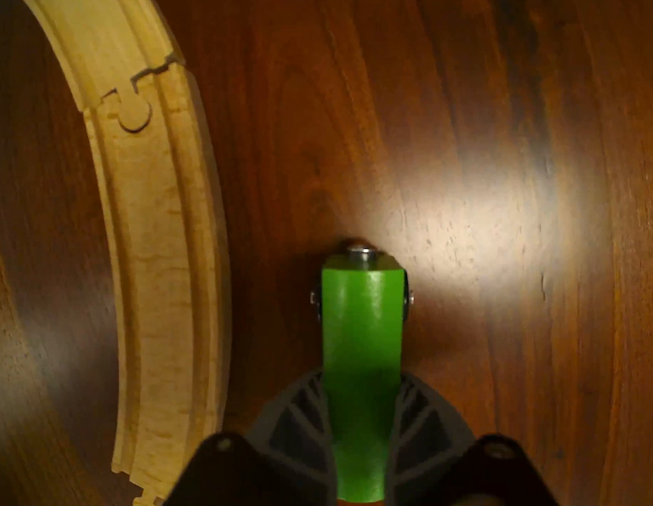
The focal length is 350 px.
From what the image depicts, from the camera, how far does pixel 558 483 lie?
0.13 meters

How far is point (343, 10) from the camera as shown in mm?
113

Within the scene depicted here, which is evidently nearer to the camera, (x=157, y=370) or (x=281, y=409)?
(x=281, y=409)

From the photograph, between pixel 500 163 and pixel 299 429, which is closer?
pixel 299 429

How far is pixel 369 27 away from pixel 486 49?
0.04 metres

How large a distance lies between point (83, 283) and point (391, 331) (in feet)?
0.40

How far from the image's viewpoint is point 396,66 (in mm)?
114

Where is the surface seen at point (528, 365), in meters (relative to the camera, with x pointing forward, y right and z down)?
(0.122, 0.078, 0.043)

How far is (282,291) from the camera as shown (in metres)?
0.13

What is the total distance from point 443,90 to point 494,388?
0.367ft

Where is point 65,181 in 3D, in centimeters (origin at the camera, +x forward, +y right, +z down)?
(12.9, -10.1, -2.9)

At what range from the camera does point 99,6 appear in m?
0.11

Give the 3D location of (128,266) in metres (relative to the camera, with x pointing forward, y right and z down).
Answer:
(0.120, -0.069, 0.004)

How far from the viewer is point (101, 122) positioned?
11.6 centimetres

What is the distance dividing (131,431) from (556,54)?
0.696 ft

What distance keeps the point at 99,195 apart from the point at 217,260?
0.06 meters

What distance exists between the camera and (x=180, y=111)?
11.1 centimetres

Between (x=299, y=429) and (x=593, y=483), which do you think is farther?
(x=593, y=483)

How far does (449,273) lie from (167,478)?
0.14 m

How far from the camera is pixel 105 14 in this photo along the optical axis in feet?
0.36

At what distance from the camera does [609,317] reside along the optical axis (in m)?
0.12

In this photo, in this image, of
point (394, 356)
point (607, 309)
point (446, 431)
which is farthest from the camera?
point (607, 309)

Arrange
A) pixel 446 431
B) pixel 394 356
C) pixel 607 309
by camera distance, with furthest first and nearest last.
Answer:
pixel 607 309 → pixel 394 356 → pixel 446 431
